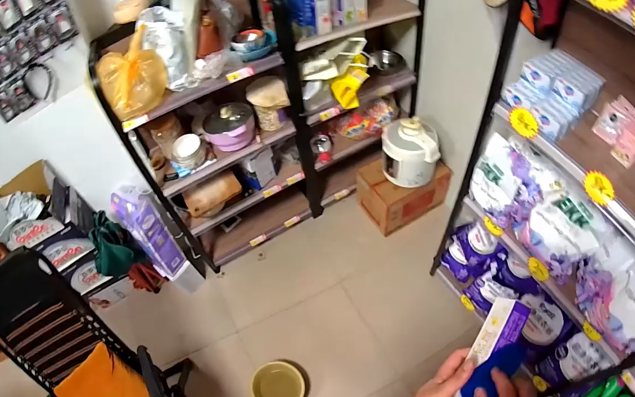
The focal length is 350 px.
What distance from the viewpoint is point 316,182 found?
182.2cm

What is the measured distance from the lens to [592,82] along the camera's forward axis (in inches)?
27.88

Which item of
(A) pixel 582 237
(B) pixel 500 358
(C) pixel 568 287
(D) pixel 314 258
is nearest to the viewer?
(B) pixel 500 358

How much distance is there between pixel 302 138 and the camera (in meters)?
1.563

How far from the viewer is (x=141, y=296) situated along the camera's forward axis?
72.44 inches

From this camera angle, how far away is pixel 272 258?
194.3 centimetres

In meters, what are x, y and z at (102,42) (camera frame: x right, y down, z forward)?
(-0.811, -0.566, 1.008)

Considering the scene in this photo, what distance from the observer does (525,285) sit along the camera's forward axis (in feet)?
4.128

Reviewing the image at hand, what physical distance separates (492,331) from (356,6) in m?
1.241

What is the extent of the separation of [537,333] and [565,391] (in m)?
0.383

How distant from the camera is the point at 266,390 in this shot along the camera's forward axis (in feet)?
4.671

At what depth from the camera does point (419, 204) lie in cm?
182.9

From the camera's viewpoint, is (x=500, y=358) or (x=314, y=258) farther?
(x=314, y=258)

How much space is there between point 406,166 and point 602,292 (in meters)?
1.059

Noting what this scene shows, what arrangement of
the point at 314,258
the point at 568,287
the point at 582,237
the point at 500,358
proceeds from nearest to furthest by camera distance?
1. the point at 500,358
2. the point at 582,237
3. the point at 568,287
4. the point at 314,258

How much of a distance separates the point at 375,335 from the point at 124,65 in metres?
1.618

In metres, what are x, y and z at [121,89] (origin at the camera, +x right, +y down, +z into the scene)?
(-0.650, -0.348, 0.964)

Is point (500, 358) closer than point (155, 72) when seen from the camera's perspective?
Yes

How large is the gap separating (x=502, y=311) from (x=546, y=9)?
3.095 feet

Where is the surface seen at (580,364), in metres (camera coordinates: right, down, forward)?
(1.140, 0.753, 1.065)

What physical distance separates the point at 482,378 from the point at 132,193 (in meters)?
1.430

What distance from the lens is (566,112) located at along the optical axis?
72.9cm
